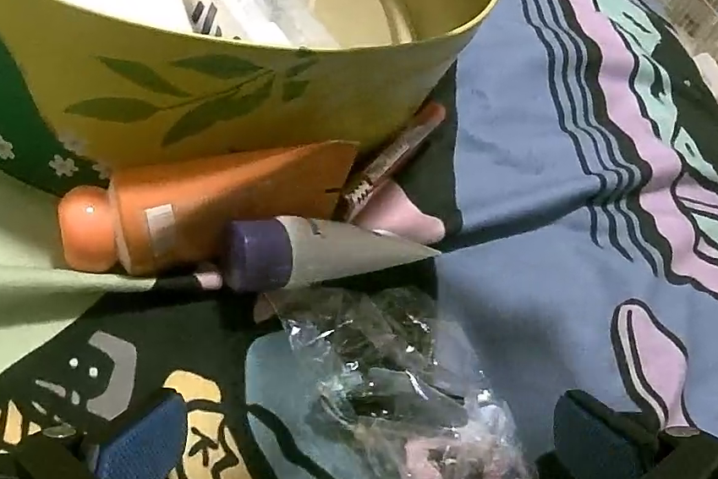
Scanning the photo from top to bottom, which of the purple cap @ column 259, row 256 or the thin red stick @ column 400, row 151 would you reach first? The thin red stick
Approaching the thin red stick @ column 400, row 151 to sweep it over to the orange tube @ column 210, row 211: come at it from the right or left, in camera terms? Right
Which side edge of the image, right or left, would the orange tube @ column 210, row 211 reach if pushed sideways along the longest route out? Right
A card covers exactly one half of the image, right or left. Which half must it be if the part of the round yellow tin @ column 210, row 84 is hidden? Left
